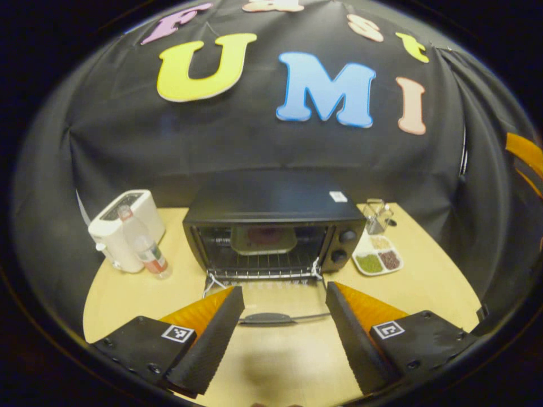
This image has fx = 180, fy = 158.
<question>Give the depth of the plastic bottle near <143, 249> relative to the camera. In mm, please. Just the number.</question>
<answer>308</answer>
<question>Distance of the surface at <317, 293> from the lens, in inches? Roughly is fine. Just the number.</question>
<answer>14</answer>
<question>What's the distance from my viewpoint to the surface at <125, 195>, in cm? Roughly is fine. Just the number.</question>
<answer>43</answer>
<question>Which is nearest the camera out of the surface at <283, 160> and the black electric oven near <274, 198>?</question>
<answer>black electric oven near <274, 198></answer>
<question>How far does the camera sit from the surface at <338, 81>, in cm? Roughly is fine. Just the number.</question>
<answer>43</answer>
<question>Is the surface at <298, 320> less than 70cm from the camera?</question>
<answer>yes</answer>
